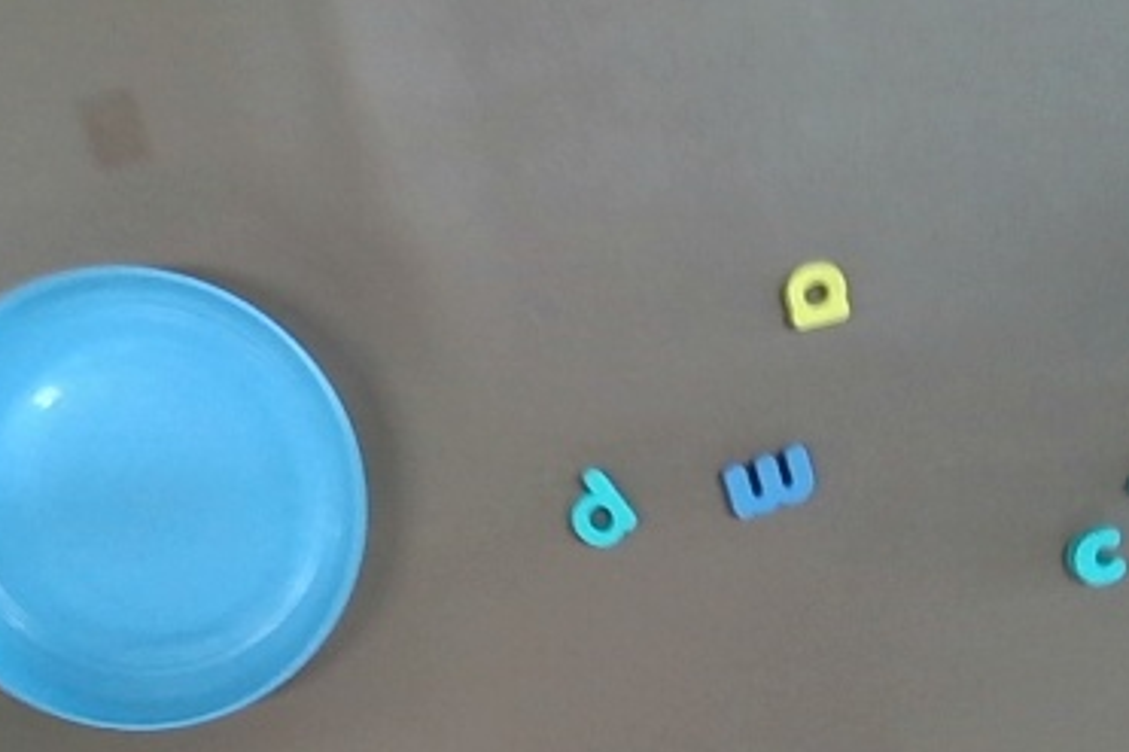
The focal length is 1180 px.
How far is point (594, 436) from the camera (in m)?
0.51
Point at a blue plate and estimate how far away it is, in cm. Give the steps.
Pixel: (132, 476)
Edges: (129, 269), (129, 729)
Size in the image = 729 - 269 = 460 px
Physical size ≈ 19.8 cm
Depth = focal length · physical size / size in the image = 1180 · 19.8 / 460 = 50.8 cm
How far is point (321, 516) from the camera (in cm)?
50.9
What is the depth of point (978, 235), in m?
0.49
